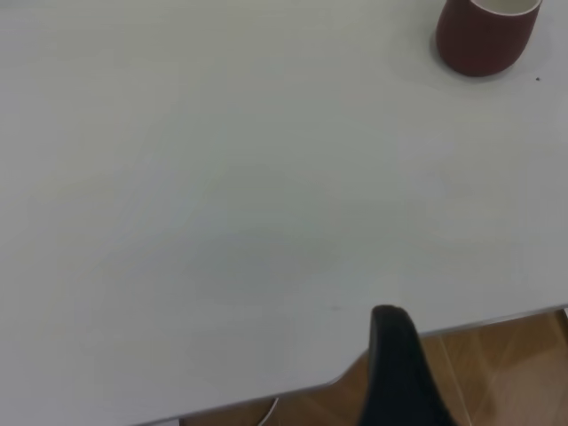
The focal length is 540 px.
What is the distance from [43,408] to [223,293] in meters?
0.17

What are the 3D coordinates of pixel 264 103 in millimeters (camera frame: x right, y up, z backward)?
(-28, 125, -583)

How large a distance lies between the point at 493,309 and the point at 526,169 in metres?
0.15

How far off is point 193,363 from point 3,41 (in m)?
0.43

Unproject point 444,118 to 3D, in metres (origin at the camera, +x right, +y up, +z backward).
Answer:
(0.162, 0.107, -0.575)

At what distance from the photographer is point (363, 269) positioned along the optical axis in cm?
50.3

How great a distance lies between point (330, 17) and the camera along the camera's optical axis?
635 mm

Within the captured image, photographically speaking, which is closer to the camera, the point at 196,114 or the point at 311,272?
the point at 311,272

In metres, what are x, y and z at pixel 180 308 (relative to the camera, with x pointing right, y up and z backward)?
(-0.098, -0.080, -0.487)

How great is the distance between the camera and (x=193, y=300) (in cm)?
49.0

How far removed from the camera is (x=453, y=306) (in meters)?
0.49

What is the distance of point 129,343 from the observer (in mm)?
473

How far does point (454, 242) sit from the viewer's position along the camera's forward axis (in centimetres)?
51.5

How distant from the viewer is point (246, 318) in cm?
48.3

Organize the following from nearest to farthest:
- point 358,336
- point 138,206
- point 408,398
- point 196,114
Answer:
point 408,398 → point 358,336 → point 138,206 → point 196,114

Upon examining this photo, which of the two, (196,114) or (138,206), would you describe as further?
(196,114)

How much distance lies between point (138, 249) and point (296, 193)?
160 mm

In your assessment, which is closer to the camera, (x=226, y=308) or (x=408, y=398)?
(x=408, y=398)

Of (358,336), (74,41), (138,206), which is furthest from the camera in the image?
(74,41)

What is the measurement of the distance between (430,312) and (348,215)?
0.389 feet

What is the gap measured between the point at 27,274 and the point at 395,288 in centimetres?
33.4

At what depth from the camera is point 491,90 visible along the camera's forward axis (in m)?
0.59

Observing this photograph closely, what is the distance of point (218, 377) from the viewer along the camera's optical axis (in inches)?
18.14
